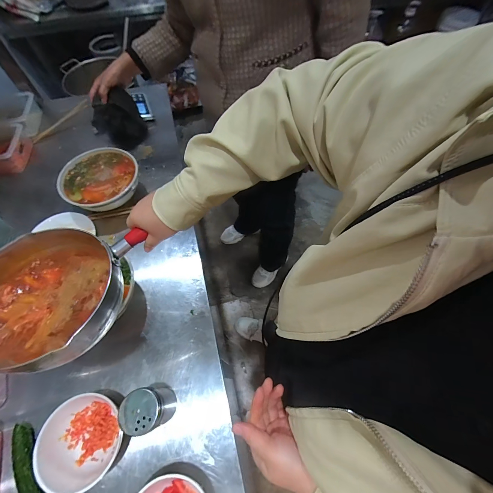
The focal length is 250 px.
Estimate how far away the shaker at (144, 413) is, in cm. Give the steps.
Edge pixels: (118, 410), (176, 410)
Actual size ≈ 10.2 cm
Size in pixels = 176 - 118 = 58 px
Depth = focal length * actual size / size in pixels = 250 * 10.2 / 58 = 44.0 cm
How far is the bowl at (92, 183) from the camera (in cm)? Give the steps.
Edge pixels: (56, 180), (138, 180)
Actual size ≈ 23.1 cm
Size in pixels = 138 - 56 = 82 px
Depth = focal length * actual size / size in pixels = 250 * 23.1 / 82 = 70.4 cm
